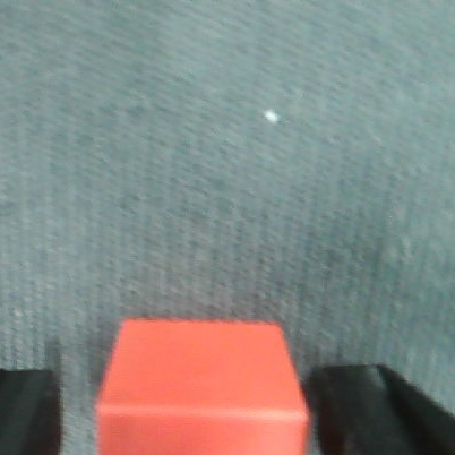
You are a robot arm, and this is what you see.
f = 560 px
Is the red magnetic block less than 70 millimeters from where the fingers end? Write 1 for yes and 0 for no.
1

